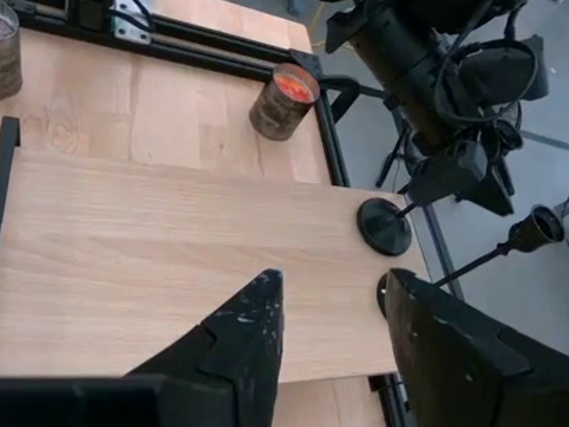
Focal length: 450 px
I'd like the distance from the camera to the point at [62, 243]. I need it in m. Just the number.
0.339
How much farther than the point at [116, 218] is the point at [316, 136] from the camera, in m? Just the number.
0.369
Tell me how far into the scene the point at [519, 194] sits, measured from the camera. I need it in m. Just the number.
2.473
Depth reading at the point at [555, 93], in m? Just the number.
3.385
Of the two, the point at [301, 237] and the point at [501, 265], which is closest to the camera?
point at [301, 237]
Distance from the point at [62, 243] to the point at [519, 194], in m? Just the number.
2.595
